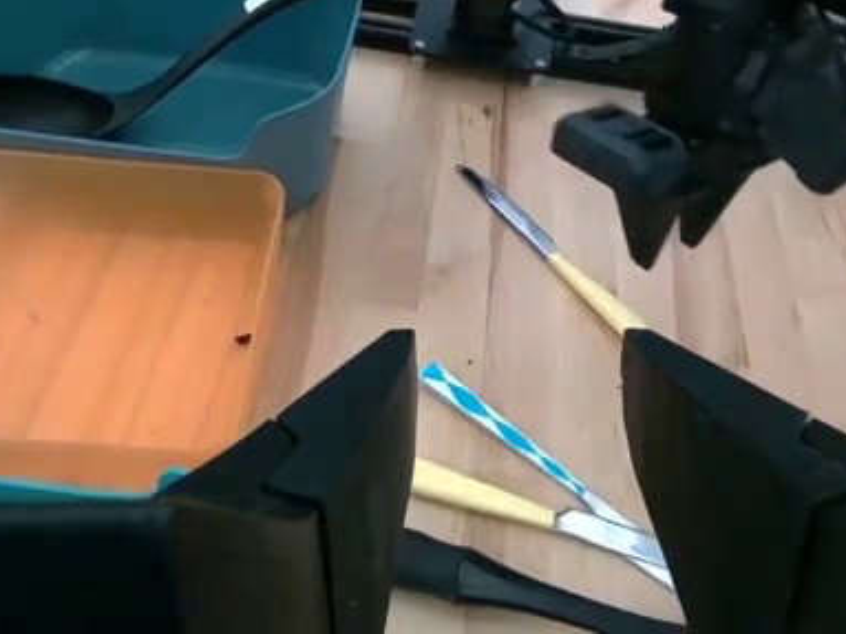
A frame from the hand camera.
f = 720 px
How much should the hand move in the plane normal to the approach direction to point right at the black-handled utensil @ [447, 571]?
Move 1.6 cm to the left and 22.8 cm down.
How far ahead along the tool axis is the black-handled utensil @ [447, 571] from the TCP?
Roughly 19.0 cm ahead of the tips.
